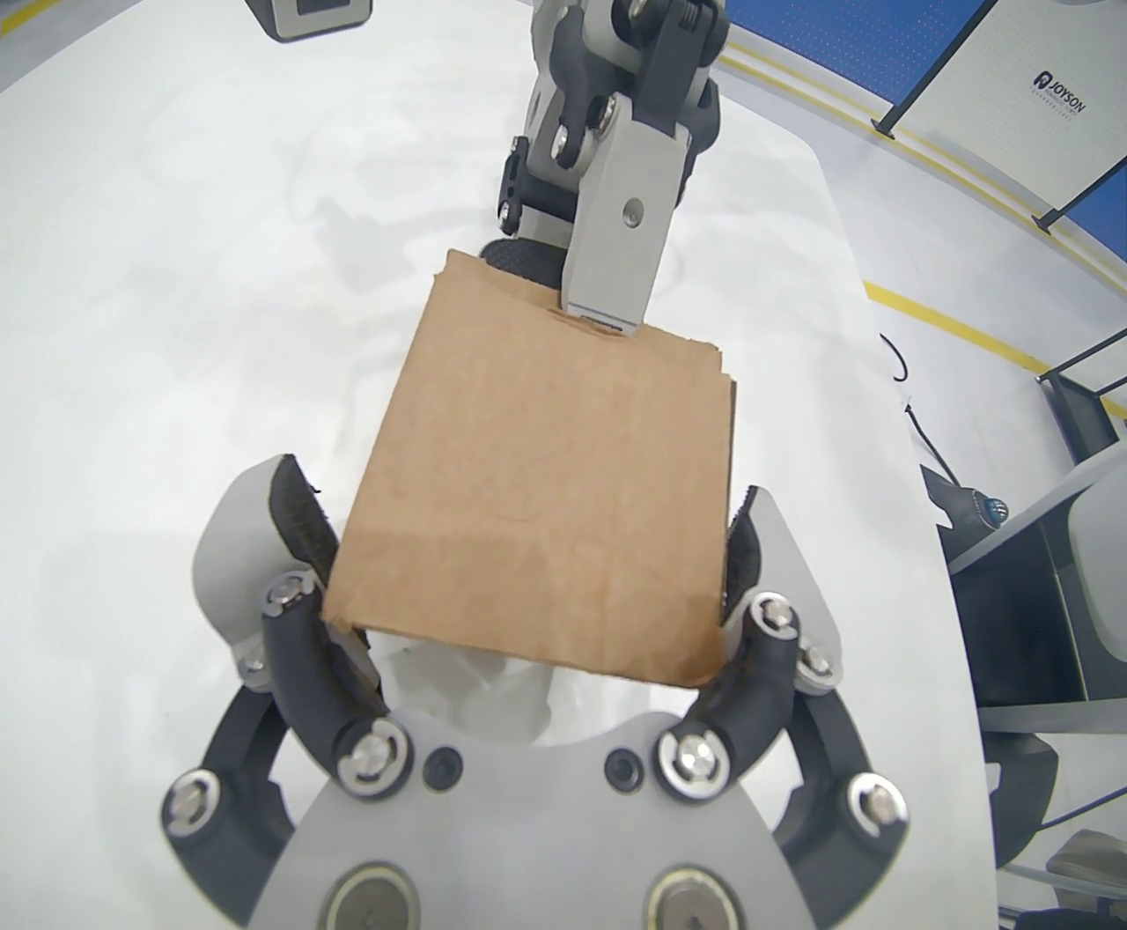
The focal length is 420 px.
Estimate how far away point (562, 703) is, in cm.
15.1
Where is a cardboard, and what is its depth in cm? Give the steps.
Position in the image: (541, 505)
Edge pixels: (379, 435), (728, 499)
Size in the image = √((728 − 379)² + (499 − 435)²) = 355 px
True size ≈ 8.3 cm
Distance from the camera = focal length × true size / size in the image = 420 × 8.3 / 355 = 9.8 cm
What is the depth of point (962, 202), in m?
2.202
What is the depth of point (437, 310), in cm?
10.2
